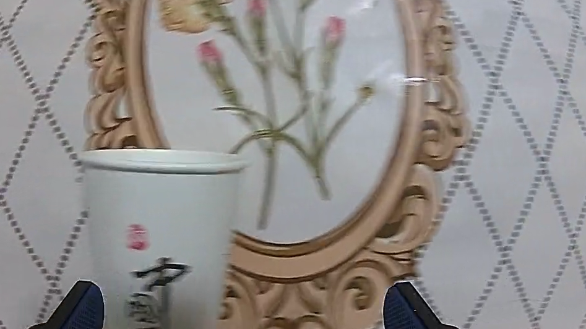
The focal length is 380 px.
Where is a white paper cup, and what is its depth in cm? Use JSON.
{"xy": [158, 250], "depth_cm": 13.4}
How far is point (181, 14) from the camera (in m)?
0.20
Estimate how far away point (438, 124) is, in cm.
19.1
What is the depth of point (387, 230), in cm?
19.2
